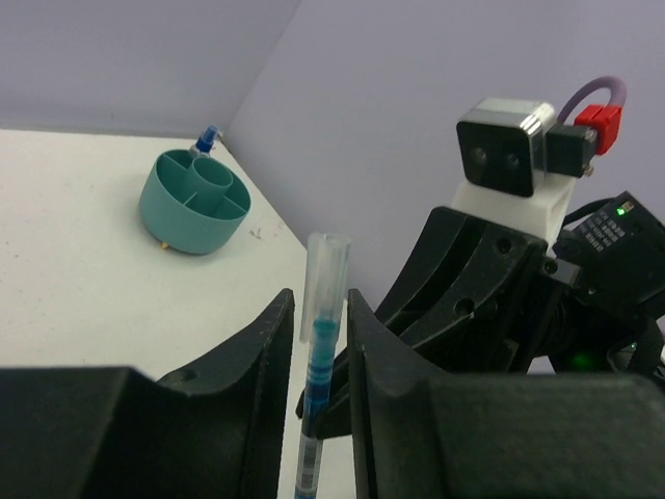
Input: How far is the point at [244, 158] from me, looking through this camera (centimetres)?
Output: 92.9 centimetres
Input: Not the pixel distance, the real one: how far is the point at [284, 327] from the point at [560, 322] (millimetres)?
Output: 189 millimetres
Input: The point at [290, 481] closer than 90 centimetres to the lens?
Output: Yes
